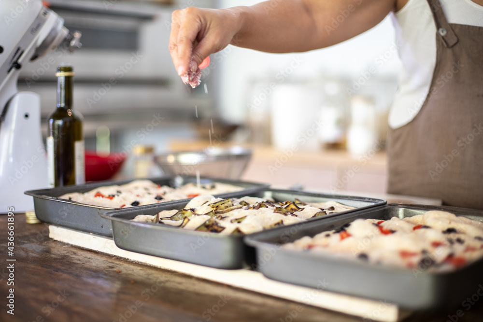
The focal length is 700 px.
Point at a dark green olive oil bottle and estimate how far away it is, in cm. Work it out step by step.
Pixel: (65, 136)
Opposite edges: (64, 65), (66, 184)
Apparent size = √((66 - 64)² + (184 - 65)²) = 119 px
Actual size ≈ 25.0 cm
Distance from the camera = focal length · actual size / apparent size = 700 · 25.0 / 119 = 147.1 cm
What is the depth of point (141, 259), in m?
1.169
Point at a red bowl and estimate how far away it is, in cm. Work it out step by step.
Pixel: (102, 165)
Opposite edges: (85, 170), (125, 159)
Apparent size = √((125 - 85)² + (170 - 159)²) = 41 px
Actual size ≈ 11.1 cm
Distance from the camera = focal length · actual size / apparent size = 700 · 11.1 / 41 = 189.5 cm
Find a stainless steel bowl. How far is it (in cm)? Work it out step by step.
Pixel: (206, 162)
Opposite edges: (156, 163), (249, 161)
Apparent size = √((249 - 156)² + (163 - 161)²) = 93 px
Actual size ≈ 23.1 cm
Distance from the camera = focal length · actual size / apparent size = 700 · 23.1 / 93 = 173.9 cm
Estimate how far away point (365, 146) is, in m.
2.439
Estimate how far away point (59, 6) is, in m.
2.520
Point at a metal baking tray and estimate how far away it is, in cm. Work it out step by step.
Pixel: (204, 240)
Opposite edges: (115, 242), (384, 202)
Apparent size = √((384 - 115)² + (242 - 202)²) = 272 px
Actual size ≈ 41.5 cm
Distance from the camera = focal length · actual size / apparent size = 700 · 41.5 / 272 = 106.8 cm
